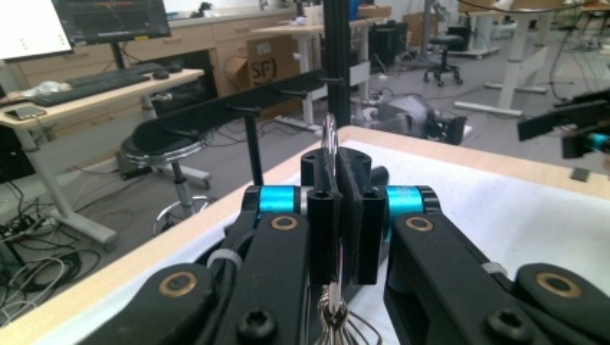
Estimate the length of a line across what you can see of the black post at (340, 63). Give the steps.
Physical size: about 10.1 cm
Edge pixels: (326, 64), (349, 63)
Size in pixels = sqrt((349 - 326)^2 + (64 - 63)^2) = 23 px
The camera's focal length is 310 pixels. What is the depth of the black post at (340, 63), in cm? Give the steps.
Distance = focal length * physical size / size in pixels = 310 * 10.1 / 23 = 136.1 cm
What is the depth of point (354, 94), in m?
2.80
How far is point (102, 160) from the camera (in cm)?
220.2
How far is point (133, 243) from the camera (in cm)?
141.3
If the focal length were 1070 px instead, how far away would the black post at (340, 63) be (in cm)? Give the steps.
Distance = focal length * physical size / size in pixels = 1070 * 10.1 / 23 = 469.9 cm
